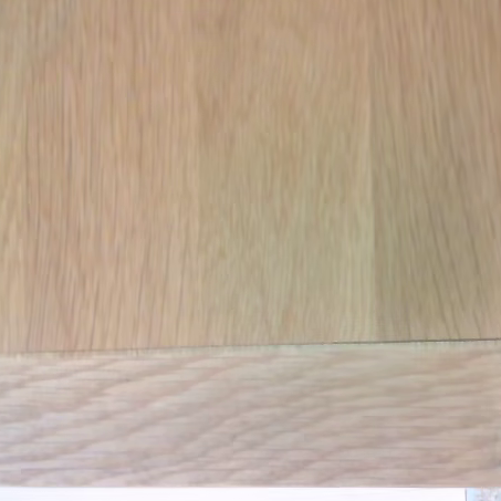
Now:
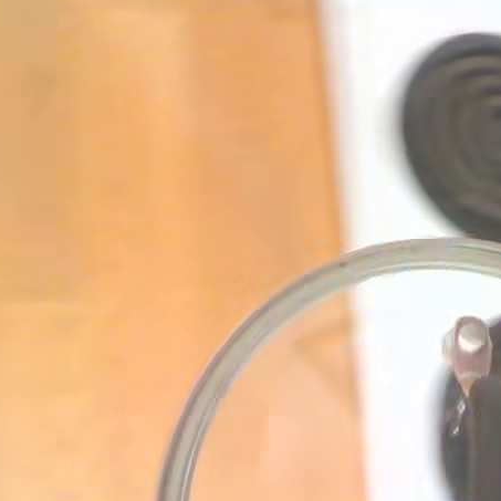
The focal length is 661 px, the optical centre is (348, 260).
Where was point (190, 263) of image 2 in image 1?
out of view
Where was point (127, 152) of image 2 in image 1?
out of view
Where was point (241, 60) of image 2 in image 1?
out of view
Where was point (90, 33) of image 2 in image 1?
out of view
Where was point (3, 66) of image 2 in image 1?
out of view
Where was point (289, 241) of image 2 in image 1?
out of view
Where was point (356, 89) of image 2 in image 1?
out of view
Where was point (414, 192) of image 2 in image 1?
out of view
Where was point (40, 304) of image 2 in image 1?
out of view
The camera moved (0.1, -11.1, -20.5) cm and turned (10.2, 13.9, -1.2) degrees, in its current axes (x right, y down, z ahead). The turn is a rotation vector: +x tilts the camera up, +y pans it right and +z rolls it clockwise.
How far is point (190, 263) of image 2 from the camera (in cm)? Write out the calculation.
Match in image 1: out of view, so can't triangulate
Estimated depth: about 42.6 cm
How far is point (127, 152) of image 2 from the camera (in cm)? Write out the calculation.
Match in image 1: out of view, so can't triangulate
Estimated depth: about 43.1 cm
